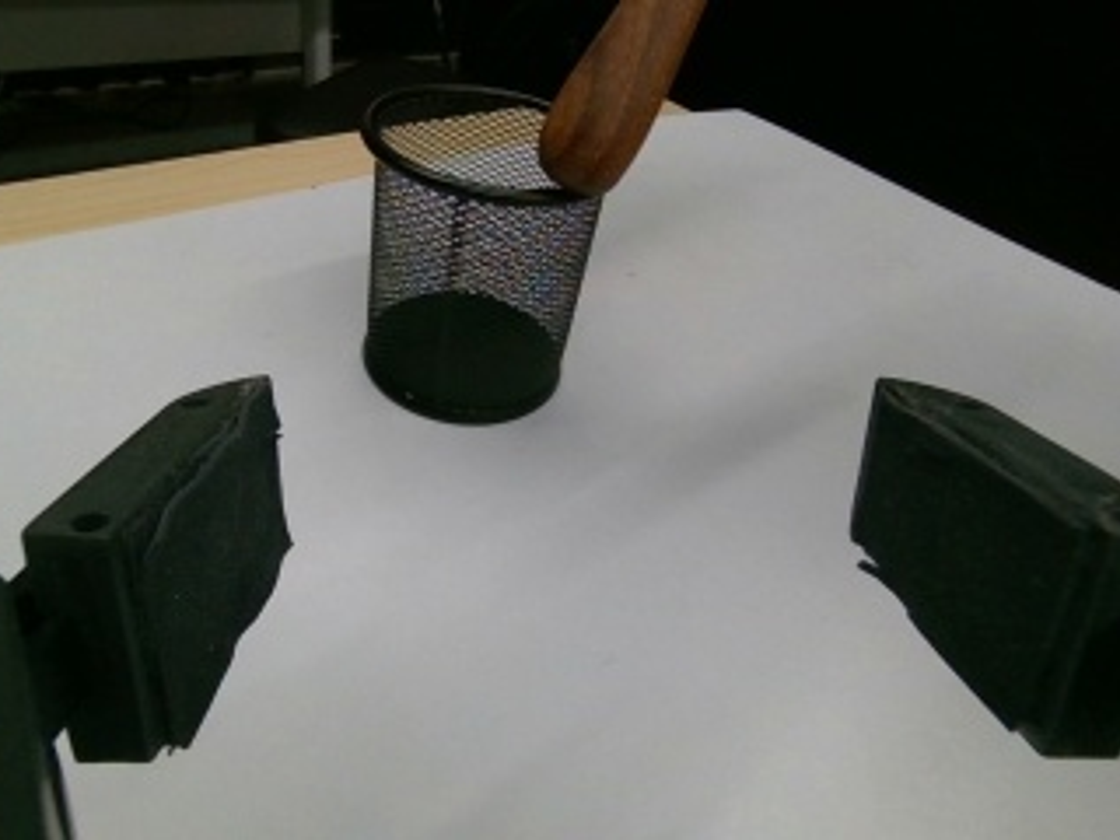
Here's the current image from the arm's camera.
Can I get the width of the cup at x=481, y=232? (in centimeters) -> About 7.7 cm
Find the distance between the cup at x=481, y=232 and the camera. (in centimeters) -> About 24.1 cm
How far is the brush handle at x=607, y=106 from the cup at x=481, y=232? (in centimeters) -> About 5.4 cm
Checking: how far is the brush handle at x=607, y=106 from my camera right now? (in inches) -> About 8.6 in
